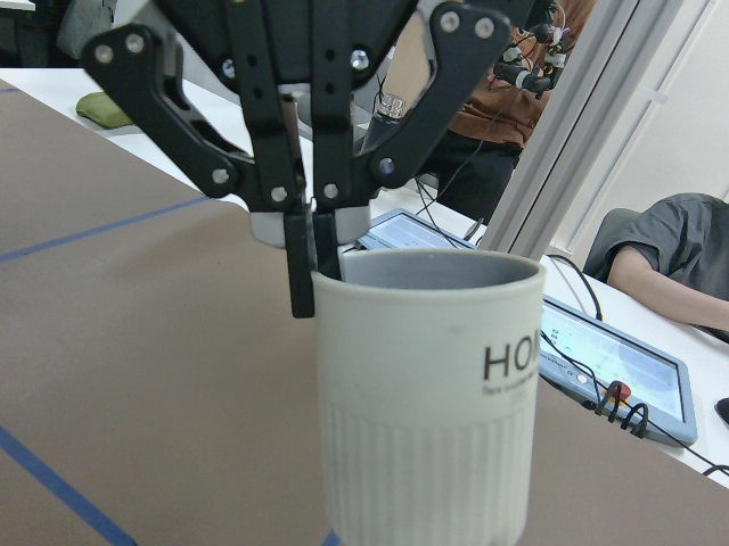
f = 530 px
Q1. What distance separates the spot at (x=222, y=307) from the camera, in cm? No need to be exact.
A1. The spot at (x=222, y=307) sits about 54 centimeters away.

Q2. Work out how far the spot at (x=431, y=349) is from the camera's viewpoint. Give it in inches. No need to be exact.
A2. Depth: 6 inches.

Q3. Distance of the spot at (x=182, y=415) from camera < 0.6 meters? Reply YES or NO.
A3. YES

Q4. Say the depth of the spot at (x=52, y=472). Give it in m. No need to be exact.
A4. I'd say 0.34 meters.

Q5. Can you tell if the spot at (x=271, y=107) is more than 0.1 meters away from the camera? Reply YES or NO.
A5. YES

